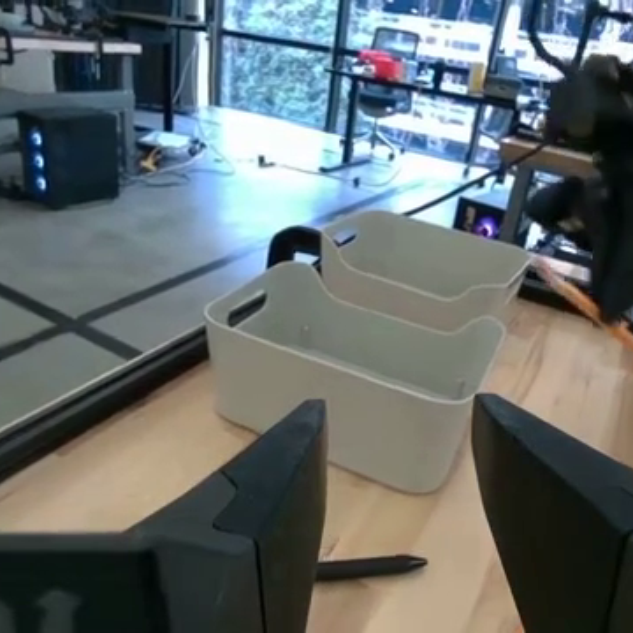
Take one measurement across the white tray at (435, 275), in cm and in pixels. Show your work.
Actual span ≈ 18.2 cm
Opposite edges: (323, 247), (512, 296)
Span in pixels = sqrt((512 - 323)^2 + (296 - 247)^2) = 195 px
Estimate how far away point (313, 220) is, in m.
3.376
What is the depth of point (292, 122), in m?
4.714
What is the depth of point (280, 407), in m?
0.384
